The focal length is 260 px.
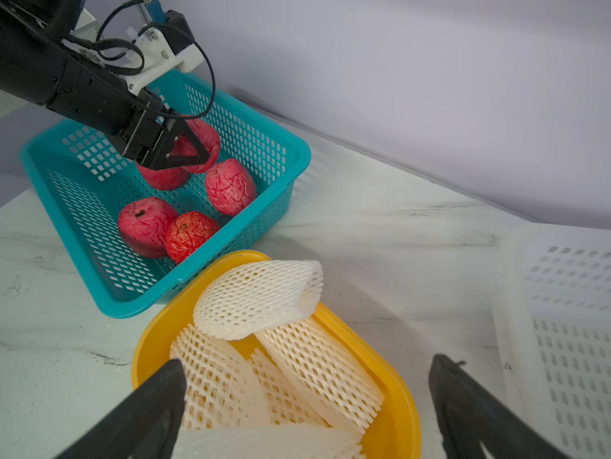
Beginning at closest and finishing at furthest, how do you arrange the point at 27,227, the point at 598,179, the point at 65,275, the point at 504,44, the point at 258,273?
1. the point at 258,273
2. the point at 504,44
3. the point at 598,179
4. the point at 65,275
5. the point at 27,227

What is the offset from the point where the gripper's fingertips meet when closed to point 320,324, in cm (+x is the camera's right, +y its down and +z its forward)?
(1.5, 3.9, 16.0)

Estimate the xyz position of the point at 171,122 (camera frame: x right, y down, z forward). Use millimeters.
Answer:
(-150, -112, 283)

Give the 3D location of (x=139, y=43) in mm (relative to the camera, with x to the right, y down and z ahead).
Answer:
(-172, -179, 260)

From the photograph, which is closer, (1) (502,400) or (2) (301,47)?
(1) (502,400)

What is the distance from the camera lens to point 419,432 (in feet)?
0.658

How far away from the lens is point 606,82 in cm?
24.8

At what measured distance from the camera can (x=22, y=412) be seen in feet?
0.930

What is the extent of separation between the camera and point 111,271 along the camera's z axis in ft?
0.878

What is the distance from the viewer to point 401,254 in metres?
0.346

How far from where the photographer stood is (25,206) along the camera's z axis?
441mm

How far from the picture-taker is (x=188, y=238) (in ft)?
1.006

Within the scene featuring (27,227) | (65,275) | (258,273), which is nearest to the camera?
(258,273)

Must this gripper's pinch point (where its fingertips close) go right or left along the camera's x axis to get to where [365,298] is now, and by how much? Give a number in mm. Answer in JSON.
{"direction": "right", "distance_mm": 74}

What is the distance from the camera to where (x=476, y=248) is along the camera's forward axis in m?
0.343

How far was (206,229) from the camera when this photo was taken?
12.52 inches

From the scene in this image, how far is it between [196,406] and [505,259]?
0.279 metres

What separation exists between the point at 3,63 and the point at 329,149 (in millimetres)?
381

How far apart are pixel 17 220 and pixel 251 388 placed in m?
0.502

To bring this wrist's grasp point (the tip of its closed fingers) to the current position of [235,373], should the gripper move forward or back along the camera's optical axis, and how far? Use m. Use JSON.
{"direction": "forward", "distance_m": 0.129}

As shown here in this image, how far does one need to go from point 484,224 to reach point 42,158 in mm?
634

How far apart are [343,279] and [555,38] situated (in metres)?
0.315

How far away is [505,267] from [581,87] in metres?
0.201

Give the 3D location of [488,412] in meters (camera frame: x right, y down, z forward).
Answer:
(0.047, 0.044, 0.068)

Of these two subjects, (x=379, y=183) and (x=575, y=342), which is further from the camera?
(x=379, y=183)

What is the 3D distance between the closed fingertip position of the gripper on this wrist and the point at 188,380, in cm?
17.5
